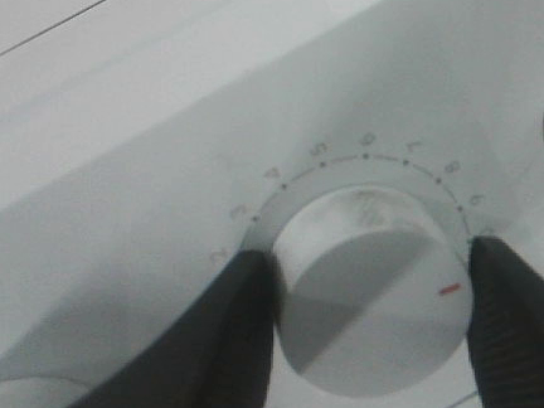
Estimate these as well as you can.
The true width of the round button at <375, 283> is 0.033 meters.
